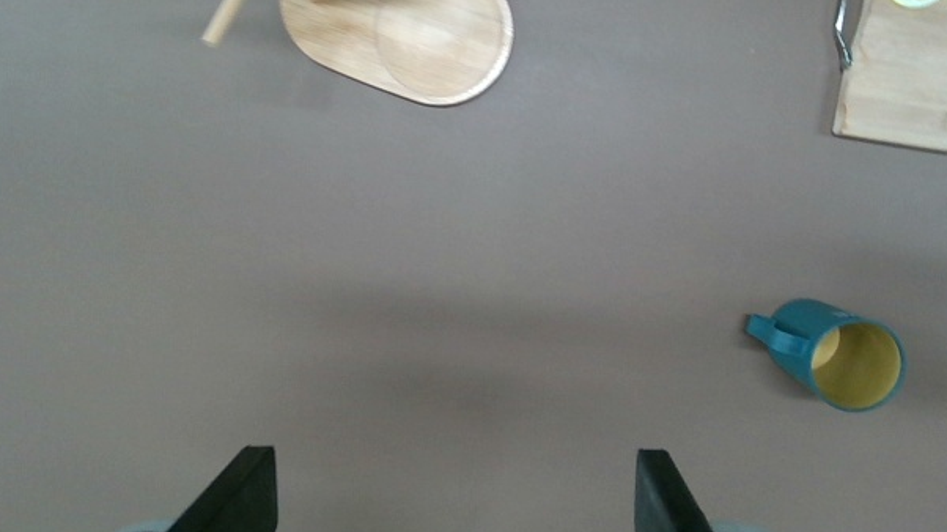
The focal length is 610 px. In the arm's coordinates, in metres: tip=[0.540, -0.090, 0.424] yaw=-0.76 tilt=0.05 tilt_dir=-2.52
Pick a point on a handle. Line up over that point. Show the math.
Handle: at (784, 342)
Spot straight below the gripper: (491, 234)
Gap right in the picture ≈ 0.252 m
Gap up in the picture ≈ -0.086 m
Picture right, in the arm's axes = (cos(yaw), sin(yaw)) = (cos(-0.76), sin(-0.76)) = (0.725, -0.689)
Picture up, in the arm's axes = (-sin(yaw), cos(yaw)) = (0.689, 0.725)
Move = gap right × picture right + gap up × picture up = 0.252 × (0.725, -0.689) + (-0.086) × (0.689, 0.725) = (0.123, -0.236) m
Goal = tip + move = (0.540, -0.090) + (0.123, -0.236) = (0.663, -0.326) m
Distance to move = √(0.123² + (-0.236)²) = 0.266 m
Already lined up (within 0.02 m)? 0.266 ≥ 0.02, so no
